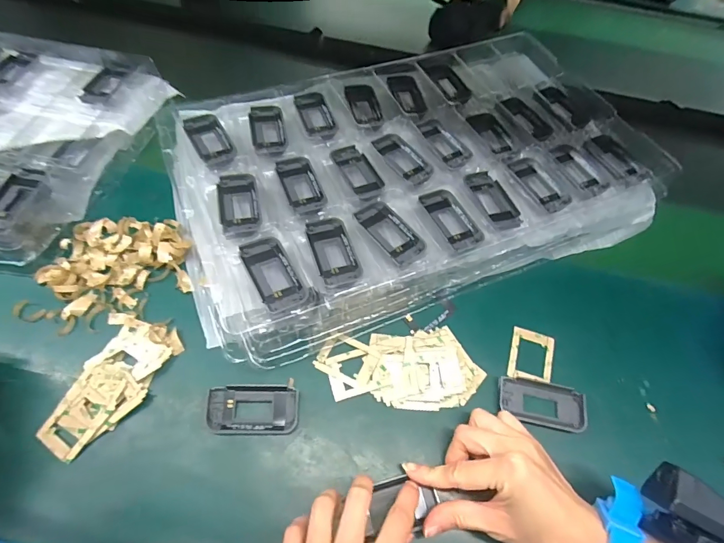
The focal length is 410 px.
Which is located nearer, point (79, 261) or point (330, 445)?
point (330, 445)

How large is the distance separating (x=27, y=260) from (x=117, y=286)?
8.4 centimetres

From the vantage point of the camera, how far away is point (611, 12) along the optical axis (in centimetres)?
87.6

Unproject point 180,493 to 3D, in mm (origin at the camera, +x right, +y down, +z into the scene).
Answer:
(-142, 173, 320)

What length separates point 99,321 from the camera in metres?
0.38

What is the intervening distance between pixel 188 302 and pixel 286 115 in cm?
23.3

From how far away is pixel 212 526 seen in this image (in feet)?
1.02

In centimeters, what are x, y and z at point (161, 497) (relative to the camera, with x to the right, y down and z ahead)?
(-15.5, 17.5, 31.7)

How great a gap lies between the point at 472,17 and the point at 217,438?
0.74 m

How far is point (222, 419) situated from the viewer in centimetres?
34.2

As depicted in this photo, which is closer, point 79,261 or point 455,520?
point 455,520

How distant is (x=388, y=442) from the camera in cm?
34.7

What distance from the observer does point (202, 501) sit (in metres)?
0.32

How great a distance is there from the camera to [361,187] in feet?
1.38

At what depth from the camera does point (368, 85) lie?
508 millimetres

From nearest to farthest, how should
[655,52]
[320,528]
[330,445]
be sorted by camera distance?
[320,528], [330,445], [655,52]

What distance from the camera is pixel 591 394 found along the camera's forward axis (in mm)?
385

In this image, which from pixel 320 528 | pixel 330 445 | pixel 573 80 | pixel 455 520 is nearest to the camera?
pixel 320 528

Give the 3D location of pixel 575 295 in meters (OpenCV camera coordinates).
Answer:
(0.226, 0.025, 0.432)

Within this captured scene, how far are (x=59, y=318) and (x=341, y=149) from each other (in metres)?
0.32

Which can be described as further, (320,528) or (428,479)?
(428,479)

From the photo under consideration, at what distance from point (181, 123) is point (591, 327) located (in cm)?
48.1

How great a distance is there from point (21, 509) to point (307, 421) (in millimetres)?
217
